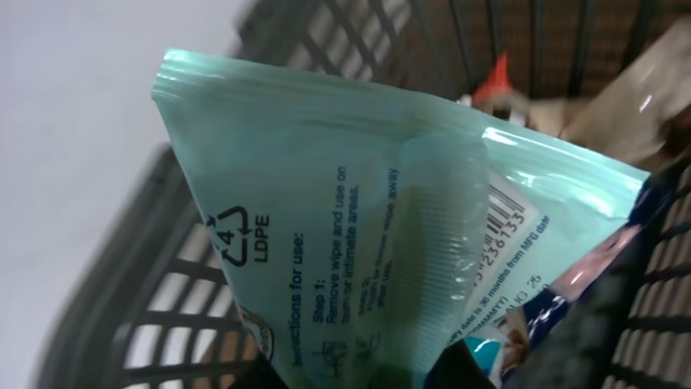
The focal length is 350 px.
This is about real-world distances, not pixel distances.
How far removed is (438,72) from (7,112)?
347mm

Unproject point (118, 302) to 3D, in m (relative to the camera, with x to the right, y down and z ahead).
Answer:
(-0.137, 0.064, 0.207)

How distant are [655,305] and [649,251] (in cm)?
5.9

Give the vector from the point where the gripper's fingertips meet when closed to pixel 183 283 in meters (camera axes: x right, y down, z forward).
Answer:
(-0.110, 0.026, 0.140)

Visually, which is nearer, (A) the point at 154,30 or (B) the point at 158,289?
(B) the point at 158,289

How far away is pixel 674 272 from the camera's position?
0.739ft

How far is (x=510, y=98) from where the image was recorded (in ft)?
0.99

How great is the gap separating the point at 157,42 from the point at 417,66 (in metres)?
0.23

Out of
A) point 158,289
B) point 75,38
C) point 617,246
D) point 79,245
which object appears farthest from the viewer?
point 79,245

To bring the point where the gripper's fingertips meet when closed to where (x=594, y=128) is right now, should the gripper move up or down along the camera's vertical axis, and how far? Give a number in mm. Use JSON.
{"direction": "up", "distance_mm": 82}

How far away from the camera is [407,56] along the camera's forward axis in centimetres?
28.7

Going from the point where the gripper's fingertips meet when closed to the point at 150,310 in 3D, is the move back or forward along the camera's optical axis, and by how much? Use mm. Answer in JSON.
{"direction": "forward", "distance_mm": 128}

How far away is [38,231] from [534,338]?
0.42 meters

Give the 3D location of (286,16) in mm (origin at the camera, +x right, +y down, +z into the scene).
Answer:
(-41, -119, 232)

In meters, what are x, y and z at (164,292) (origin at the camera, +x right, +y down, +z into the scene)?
(-0.119, 0.063, 0.227)

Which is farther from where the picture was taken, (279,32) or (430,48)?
(430,48)

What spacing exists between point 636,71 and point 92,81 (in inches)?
15.76

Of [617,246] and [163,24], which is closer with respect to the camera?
[617,246]

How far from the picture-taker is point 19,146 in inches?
10.87

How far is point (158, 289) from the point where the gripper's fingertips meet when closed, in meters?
0.18

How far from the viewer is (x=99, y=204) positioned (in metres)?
0.33

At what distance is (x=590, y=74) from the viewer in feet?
0.96

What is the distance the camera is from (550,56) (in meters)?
0.30

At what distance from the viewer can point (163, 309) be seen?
9.05 inches

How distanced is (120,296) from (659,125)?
350 millimetres

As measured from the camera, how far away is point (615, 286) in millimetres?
287

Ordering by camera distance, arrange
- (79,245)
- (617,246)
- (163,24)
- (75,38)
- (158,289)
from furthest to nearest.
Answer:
(79,245) > (163,24) > (75,38) > (617,246) > (158,289)
